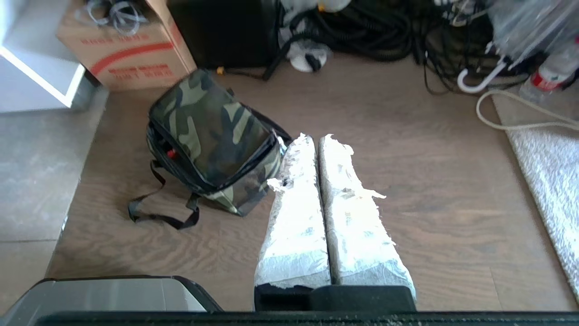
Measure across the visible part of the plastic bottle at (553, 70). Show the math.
True size: about 6.4 cm
Endpoints: (545, 61), (563, 81)
Size in pixels = sqrt((563 - 545)^2 + (81 - 61)^2) = 27 px
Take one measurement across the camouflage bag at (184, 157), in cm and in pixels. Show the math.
True size: about 31.9 cm
Endpoints: (147, 129), (252, 208)
Size in pixels = sqrt((252 - 147)^2 + (208 - 129)^2) = 131 px
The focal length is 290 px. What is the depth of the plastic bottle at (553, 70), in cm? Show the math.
Distance from the camera = focal length * true size / size in pixels = 290 * 6.4 / 27 = 68.7 cm
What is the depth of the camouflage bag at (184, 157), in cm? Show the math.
Distance from the camera = focal length * true size / size in pixels = 290 * 31.9 / 131 = 70.6 cm
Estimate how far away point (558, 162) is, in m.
0.718
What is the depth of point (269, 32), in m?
0.848
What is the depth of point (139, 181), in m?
0.818
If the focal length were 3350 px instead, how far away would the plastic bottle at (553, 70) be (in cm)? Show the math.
Distance from the camera = focal length * true size / size in pixels = 3350 * 6.4 / 27 = 794.1 cm
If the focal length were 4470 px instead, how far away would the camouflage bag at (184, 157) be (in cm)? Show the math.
Distance from the camera = focal length * true size / size in pixels = 4470 * 31.9 / 131 = 1088.5 cm
